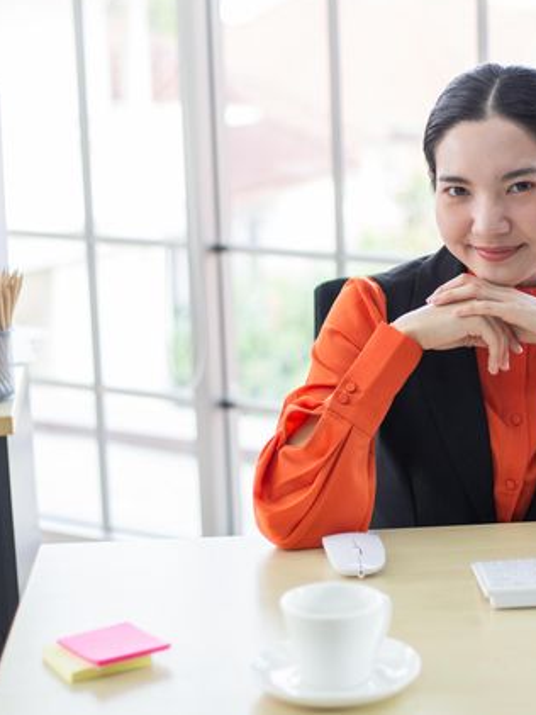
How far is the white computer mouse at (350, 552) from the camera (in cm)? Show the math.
Edges: (324, 554), (386, 554)
True span ≈ 7.4 cm
Apparent span = 386 − 324 = 62 px
Focal length ≈ 1500 px
Depth = focal length × true span / apparent span = 1500 × 7.4 / 62 = 179.0 cm
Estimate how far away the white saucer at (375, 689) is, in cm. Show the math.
Edges: (257, 679), (421, 669)
True span ≈ 16.0 cm
Apparent span = √((421 − 257)² + (679 − 669)²) = 164 px
Depth = focal length × true span / apparent span = 1500 × 16.0 / 164 = 146.3 cm
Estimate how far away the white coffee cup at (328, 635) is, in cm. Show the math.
Edges: (280, 611), (390, 611)
True span ≈ 10.6 cm
Apparent span = 390 − 280 = 110 px
Depth = focal length × true span / apparent span = 1500 × 10.6 / 110 = 144.5 cm
